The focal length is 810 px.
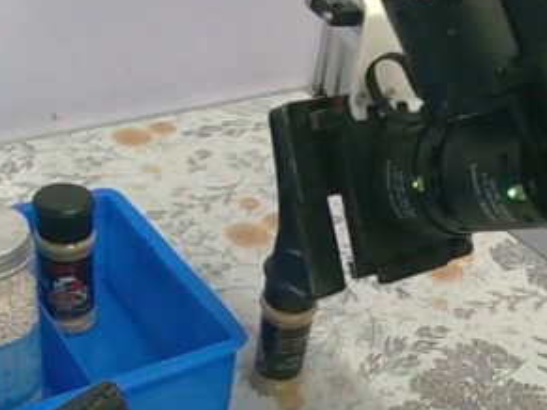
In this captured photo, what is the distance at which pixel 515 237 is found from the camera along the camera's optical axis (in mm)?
890

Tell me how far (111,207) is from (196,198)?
0.590 feet

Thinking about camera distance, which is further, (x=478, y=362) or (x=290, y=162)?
(x=478, y=362)

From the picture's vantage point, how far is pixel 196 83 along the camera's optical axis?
0.985 metres

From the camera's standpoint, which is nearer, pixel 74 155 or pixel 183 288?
pixel 183 288

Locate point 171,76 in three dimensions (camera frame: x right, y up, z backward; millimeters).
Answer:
(-112, 143, -959)

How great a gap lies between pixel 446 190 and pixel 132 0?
59.7cm

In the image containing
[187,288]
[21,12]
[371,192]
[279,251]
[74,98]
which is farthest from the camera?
[74,98]

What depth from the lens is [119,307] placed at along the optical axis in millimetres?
638

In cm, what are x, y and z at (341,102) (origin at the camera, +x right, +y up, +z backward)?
(3.6, 5.2, -42.2)

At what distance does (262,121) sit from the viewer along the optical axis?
0.952 m

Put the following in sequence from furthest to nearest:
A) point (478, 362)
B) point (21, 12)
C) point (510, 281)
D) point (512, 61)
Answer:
point (21, 12) → point (510, 281) → point (478, 362) → point (512, 61)

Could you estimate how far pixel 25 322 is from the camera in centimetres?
46.4

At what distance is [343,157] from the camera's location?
41.2 cm

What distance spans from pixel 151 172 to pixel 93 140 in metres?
0.081

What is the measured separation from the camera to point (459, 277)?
73.6 centimetres

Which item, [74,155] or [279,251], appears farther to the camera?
[74,155]

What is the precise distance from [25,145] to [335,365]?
40.9 centimetres

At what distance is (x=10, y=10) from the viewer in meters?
0.811

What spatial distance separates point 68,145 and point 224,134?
0.541 feet

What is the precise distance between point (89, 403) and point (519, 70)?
242 millimetres

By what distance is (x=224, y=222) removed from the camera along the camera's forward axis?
0.766m

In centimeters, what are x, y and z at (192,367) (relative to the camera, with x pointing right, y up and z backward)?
(-4.7, -9.7, -48.1)
